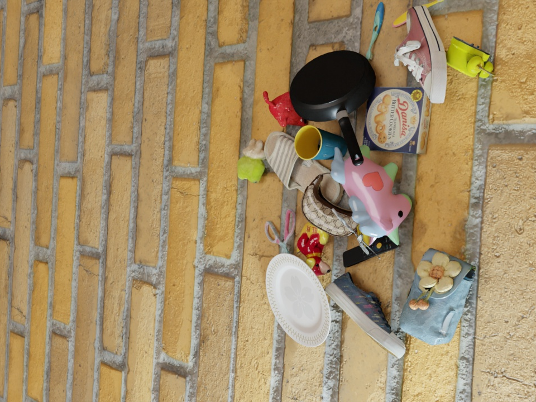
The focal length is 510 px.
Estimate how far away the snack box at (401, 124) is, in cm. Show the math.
Edges: (365, 120), (430, 120)
Physical size across the view ≈ 14.3 cm
Size in pixels = 430 - 365 = 65 px
Depth = focal length * physical size / size in pixels = 510 * 14.3 / 65 = 112.2 cm
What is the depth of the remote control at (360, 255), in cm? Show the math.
Edges: (342, 261), (392, 241)
Physical size across the view ≈ 12.4 cm
Size in pixels = sqrt((392 - 342)^2 + (261 - 241)^2) = 54 px
Depth = focal length * physical size / size in pixels = 510 * 12.4 / 54 = 117.1 cm
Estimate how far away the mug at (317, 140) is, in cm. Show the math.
Edges: (294, 142), (345, 142)
Physical size across the view ≈ 12.1 cm
Size in pixels = 345 - 294 = 51 px
Depth = focal length * physical size / size in pixels = 510 * 12.1 / 51 = 121.0 cm
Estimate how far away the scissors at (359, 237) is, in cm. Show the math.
Edges: (331, 209), (375, 239)
Physical size across the view ≈ 11.6 cm
Size in pixels = sqrt((375 - 331)^2 + (239 - 209)^2) = 53 px
Depth = focal length * physical size / size in pixels = 510 * 11.6 / 53 = 111.6 cm
